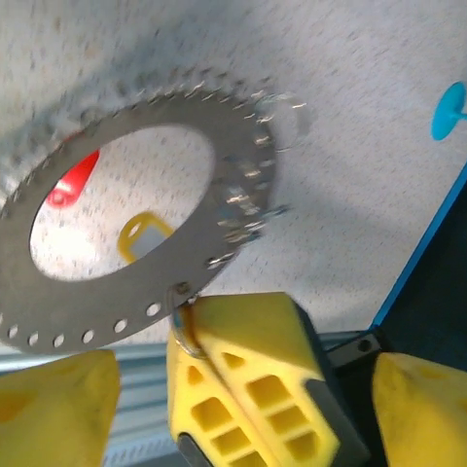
1. Based on the image, should the gripper go right or left to steer clear of the red key at (73,182)?
A: right
B: left
A
2. Someone wants to drag the red key at (73,182) to the yellow key at (145,235). Do they drag it right or left in the picture?
A: right
B: left
A
